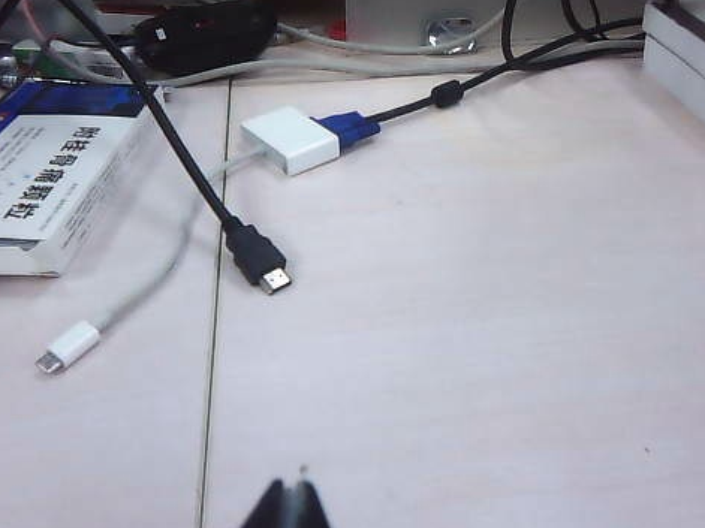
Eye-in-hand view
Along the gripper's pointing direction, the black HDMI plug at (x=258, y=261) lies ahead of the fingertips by 21.6cm.
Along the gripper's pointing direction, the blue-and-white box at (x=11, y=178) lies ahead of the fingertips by 27.5cm.
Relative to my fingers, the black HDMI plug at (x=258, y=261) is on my left.
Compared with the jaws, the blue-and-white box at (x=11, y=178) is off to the left.
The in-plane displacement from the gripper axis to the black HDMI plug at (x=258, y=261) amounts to 4.2cm to the left and 9.7cm down.
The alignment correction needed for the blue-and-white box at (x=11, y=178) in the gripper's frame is 18.4cm to the left and 8.1cm down.
